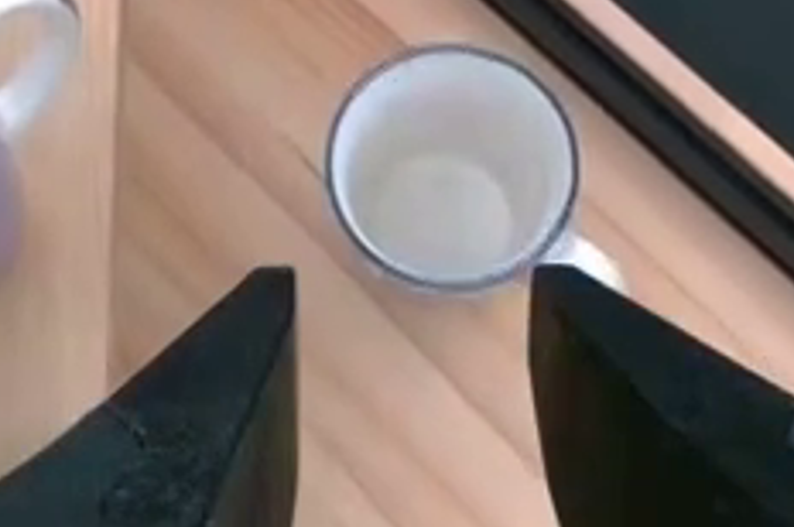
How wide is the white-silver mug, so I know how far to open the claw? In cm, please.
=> about 8.7 centimetres
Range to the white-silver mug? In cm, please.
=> about 38.9 centimetres
